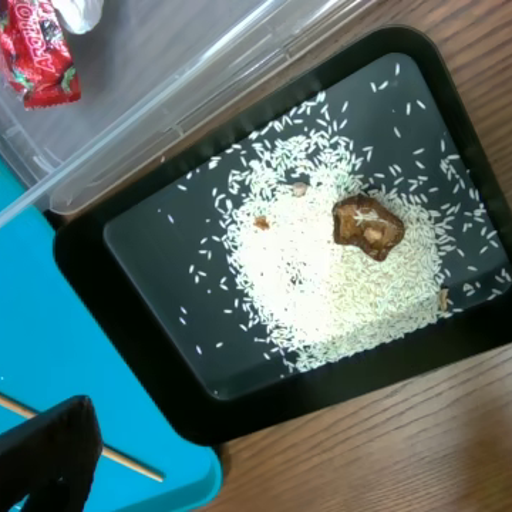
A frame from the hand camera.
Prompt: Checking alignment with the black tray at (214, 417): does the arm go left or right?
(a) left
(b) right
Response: a

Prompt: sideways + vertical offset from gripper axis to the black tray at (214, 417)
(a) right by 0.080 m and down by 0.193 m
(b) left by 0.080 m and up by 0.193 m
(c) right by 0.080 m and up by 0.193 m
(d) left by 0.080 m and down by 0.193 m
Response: d

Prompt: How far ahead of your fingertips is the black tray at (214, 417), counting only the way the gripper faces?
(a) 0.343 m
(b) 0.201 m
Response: b

